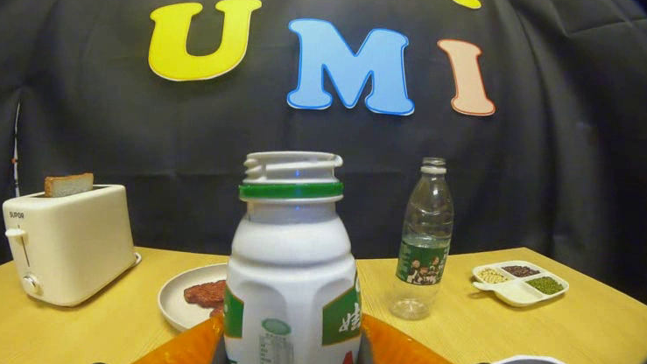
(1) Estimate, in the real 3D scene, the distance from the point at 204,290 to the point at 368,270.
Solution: 28.6 cm
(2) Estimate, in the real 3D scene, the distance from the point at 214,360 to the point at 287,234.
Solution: 6.4 cm
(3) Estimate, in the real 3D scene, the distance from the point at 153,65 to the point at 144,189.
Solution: 38.4 cm
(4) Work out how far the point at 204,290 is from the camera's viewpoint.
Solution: 30.2 cm
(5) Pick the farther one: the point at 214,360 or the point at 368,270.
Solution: the point at 368,270
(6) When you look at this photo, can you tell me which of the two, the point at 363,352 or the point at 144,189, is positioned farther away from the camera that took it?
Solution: the point at 144,189
